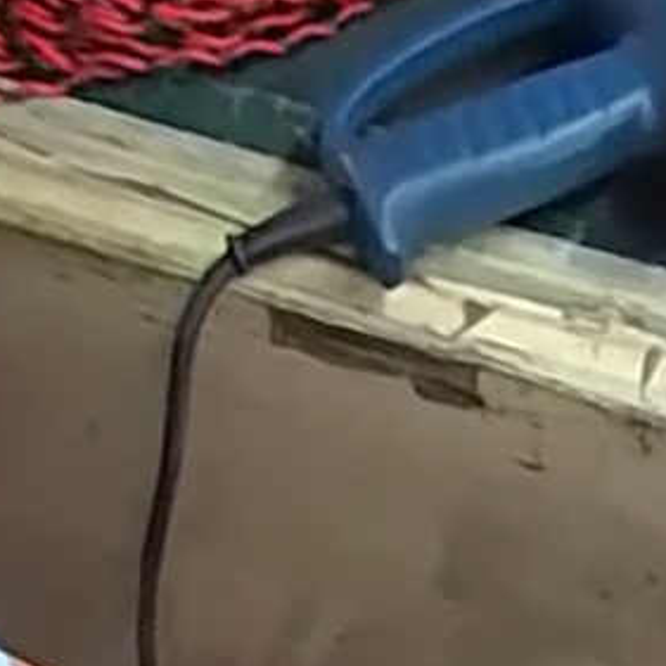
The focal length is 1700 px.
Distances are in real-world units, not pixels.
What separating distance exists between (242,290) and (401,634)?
16.7 centimetres

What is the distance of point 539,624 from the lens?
24.90 inches

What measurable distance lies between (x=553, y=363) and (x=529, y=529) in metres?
0.076

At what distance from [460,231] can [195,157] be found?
10.5 cm

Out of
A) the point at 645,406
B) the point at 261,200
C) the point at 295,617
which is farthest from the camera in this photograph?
the point at 295,617

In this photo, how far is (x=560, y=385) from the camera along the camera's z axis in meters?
0.554

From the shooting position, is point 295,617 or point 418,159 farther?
point 295,617

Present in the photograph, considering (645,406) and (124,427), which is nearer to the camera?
(645,406)

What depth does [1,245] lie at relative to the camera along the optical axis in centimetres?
61.6

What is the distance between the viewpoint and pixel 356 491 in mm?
628

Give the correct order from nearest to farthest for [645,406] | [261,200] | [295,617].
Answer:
[645,406]
[261,200]
[295,617]

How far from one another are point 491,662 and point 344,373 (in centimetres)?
14.4

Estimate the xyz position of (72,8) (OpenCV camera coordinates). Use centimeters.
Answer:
(-10.2, -12.7, 67.4)

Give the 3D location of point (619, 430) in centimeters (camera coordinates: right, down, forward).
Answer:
(9.4, 3.2, 55.1)

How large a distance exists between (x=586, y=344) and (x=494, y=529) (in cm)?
8.6

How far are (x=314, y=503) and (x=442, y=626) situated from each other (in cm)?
7.0

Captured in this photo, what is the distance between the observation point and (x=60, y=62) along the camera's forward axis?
0.660 meters

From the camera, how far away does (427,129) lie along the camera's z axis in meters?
0.590

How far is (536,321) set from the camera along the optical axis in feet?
1.880

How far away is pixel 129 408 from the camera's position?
2.086 feet

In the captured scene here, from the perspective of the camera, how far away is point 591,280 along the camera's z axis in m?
0.591

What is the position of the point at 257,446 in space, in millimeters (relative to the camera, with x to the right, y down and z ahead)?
(-28, 42, 633)

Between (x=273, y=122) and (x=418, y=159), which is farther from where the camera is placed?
(x=273, y=122)
